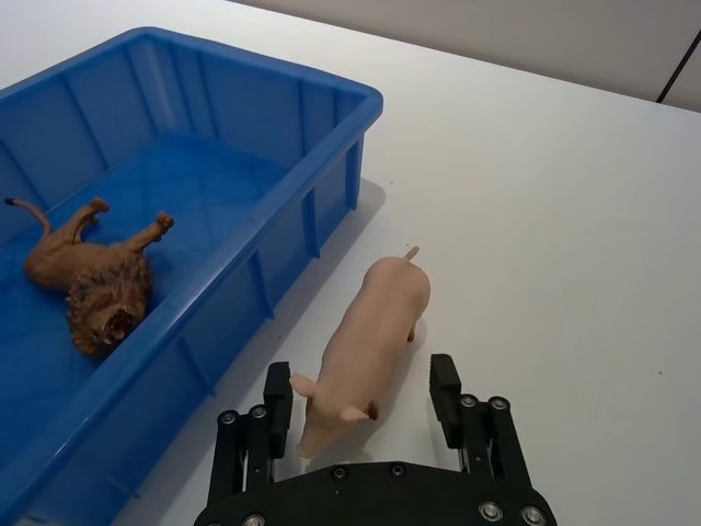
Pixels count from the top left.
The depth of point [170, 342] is 133 mm.
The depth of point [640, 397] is 196 mm.
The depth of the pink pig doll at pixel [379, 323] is 160 mm.
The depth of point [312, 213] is 212 mm.
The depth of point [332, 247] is 250 mm.
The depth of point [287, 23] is 460 mm.
